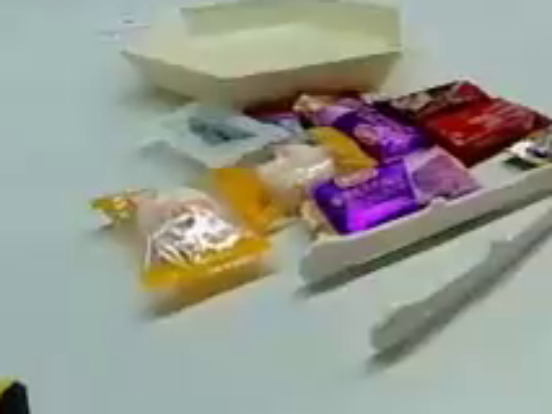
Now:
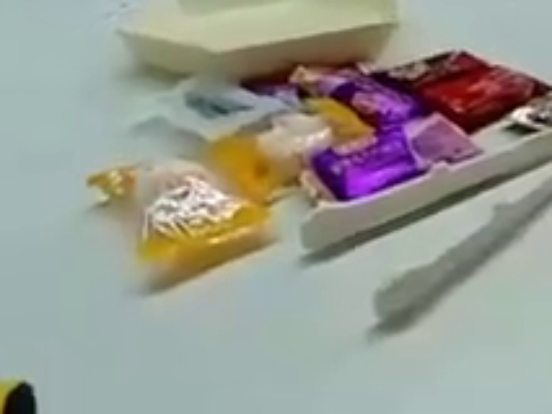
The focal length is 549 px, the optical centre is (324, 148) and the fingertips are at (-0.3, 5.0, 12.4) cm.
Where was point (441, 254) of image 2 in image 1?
[438, 289]
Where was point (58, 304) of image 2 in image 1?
[61, 324]
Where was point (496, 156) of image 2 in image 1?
[494, 191]
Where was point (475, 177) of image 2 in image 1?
[472, 212]
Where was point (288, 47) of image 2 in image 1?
[293, 75]
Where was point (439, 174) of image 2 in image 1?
[437, 209]
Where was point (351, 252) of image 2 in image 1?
[348, 284]
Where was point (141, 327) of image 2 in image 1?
[143, 351]
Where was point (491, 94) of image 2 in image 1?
[491, 127]
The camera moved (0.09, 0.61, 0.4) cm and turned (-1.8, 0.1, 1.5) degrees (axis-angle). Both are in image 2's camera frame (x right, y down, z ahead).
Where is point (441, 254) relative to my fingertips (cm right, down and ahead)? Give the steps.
In image 1: (438, 289)
Lens distortion: too large to triangulate
Depth by eye ≈ 17.7 cm
Right of the camera ≈ 3.9 cm
Down from the camera ≈ 3.5 cm
Offset = (right, down, depth) - fingertips = (3.9, 3.5, 17.7) - (-0.3, 5.0, 12.4) = (4.2, -1.5, 5.3) cm
Between the fingers? no
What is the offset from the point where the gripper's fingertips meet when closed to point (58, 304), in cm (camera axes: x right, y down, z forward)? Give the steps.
In image 1: (61, 324)
Lens distortion: too large to triangulate
Depth by eye ≈ 17.9 cm
Right of the camera ≈ -9.8 cm
Down from the camera ≈ 5.8 cm
Offset = (right, down, depth) - fingertips = (-9.8, 5.8, 17.9) - (-0.3, 5.0, 12.4) = (-9.5, 0.8, 5.5) cm
Between the fingers? no
